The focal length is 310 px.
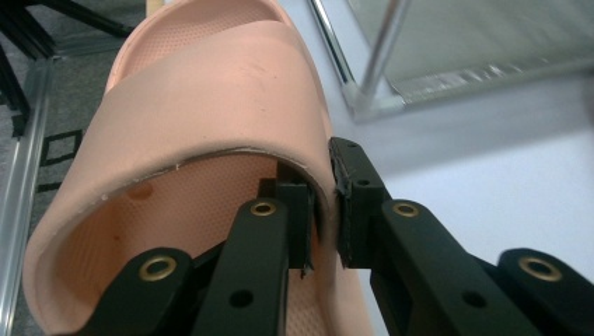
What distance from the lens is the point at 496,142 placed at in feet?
0.670

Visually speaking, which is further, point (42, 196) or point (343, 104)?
point (42, 196)

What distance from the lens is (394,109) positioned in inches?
8.30

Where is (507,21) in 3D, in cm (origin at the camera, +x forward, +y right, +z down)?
(25.2, 17.6, -12.3)

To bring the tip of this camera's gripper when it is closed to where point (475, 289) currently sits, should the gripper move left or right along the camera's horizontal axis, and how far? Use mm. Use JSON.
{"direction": "right", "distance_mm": 21}

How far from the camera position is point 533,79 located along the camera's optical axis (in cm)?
22.2

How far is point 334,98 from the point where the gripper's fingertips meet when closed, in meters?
0.120

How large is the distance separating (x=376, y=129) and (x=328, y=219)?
0.424 ft

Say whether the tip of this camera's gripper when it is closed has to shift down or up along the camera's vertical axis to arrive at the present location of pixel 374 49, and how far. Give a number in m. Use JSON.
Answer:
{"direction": "up", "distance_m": 0.064}

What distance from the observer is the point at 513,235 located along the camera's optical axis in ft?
0.582

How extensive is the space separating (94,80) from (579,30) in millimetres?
1249

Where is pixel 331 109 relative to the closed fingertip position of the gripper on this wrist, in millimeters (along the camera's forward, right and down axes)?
(102, 14, -43)

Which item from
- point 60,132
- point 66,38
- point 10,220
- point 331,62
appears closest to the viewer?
point 331,62

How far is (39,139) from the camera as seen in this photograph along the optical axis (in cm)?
95.6

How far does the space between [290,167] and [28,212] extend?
3.564 feet

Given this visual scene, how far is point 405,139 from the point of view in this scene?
20.5 centimetres

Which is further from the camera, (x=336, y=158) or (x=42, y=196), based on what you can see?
(x=42, y=196)

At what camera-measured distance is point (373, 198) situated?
0.271 feet

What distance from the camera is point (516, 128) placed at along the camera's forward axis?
209 millimetres

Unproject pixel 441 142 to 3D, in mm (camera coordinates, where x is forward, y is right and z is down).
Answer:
(204, 97, -18)

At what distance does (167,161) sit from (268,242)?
1.50 inches

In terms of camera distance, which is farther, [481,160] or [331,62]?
[331,62]

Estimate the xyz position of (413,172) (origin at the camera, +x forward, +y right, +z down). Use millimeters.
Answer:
(194, 75, 3)

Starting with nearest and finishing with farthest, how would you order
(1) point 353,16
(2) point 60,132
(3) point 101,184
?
(3) point 101,184
(1) point 353,16
(2) point 60,132

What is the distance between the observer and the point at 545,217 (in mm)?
182

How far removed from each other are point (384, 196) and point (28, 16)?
4.647ft

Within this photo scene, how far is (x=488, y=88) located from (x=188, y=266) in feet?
0.776
